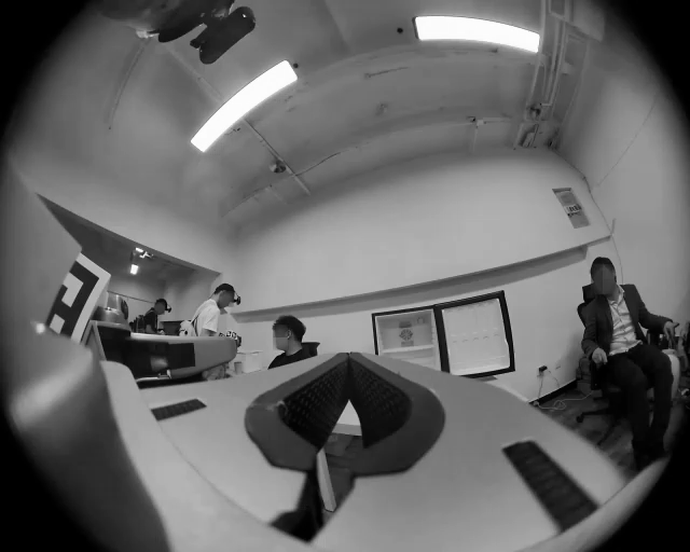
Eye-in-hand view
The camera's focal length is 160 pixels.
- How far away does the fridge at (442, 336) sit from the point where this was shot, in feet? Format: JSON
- {"value_ft": 2.7}
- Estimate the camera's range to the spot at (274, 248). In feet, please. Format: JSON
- {"value_ft": 7.1}
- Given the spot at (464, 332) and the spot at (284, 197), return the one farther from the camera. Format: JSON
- {"value": "spot at (284, 197)"}
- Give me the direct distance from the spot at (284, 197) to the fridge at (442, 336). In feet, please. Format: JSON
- {"value_ft": 8.5}
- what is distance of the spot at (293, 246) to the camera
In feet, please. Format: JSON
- {"value_ft": 6.6}
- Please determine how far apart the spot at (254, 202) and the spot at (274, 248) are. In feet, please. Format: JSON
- {"value_ft": 3.0}
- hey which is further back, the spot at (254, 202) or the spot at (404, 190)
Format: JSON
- {"value": "spot at (254, 202)"}
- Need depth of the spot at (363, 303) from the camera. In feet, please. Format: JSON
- {"value_ft": 5.5}
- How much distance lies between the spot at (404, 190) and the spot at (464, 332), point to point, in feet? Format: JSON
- {"value_ft": 5.2}
